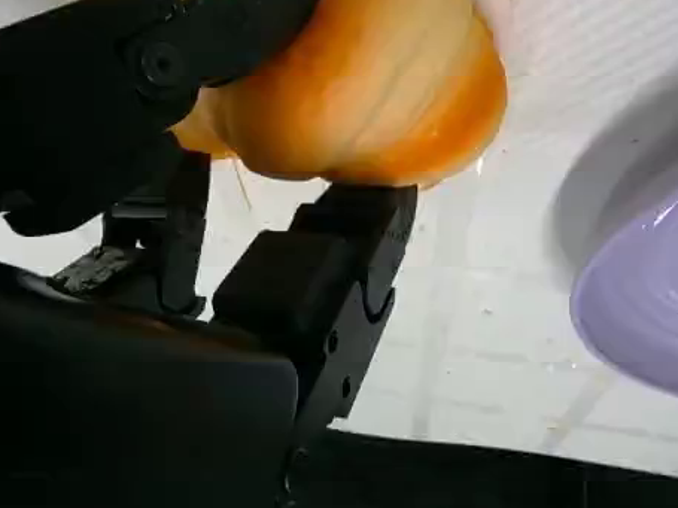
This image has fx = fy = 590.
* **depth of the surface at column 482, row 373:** 0.333 metres
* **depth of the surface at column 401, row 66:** 0.120 metres
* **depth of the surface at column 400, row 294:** 0.274 metres
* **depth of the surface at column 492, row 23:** 0.141 metres
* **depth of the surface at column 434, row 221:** 0.218 metres
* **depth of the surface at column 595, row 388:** 0.320 metres
